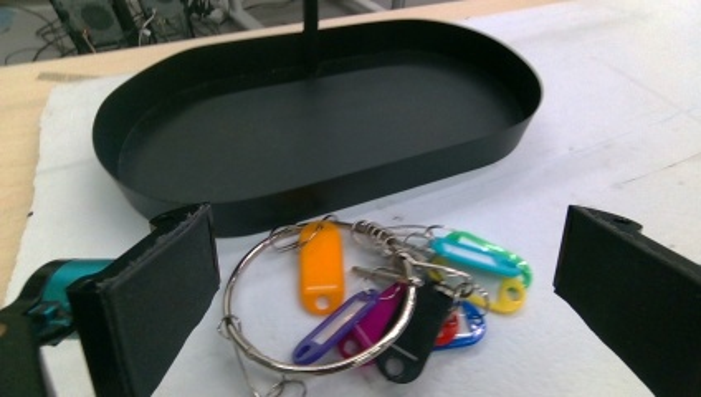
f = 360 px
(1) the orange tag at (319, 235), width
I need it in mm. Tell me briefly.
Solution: The width of the orange tag at (319, 235) is 21 millimeters.
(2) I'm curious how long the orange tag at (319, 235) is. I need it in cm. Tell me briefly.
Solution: Along its longest axis, the orange tag at (319, 235) measures 4.7 centimeters.
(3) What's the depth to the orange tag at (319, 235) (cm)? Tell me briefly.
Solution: The estimated depth of the orange tag at (319, 235) from the camera is 19.0 centimeters.
